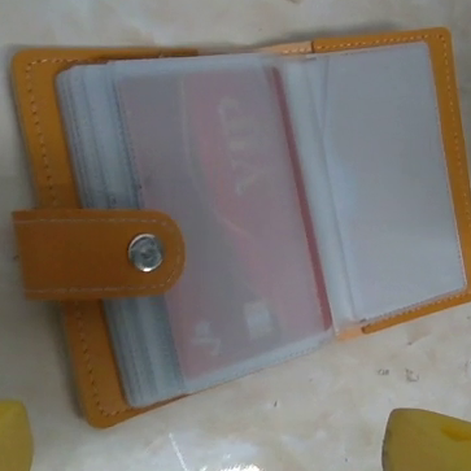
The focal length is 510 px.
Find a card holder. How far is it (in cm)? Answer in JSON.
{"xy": [306, 171], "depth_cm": 16.3}
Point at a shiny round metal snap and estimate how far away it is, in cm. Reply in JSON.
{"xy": [144, 247], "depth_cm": 12.7}
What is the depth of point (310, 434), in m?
0.175
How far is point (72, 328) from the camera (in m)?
0.133
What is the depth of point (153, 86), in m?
0.143
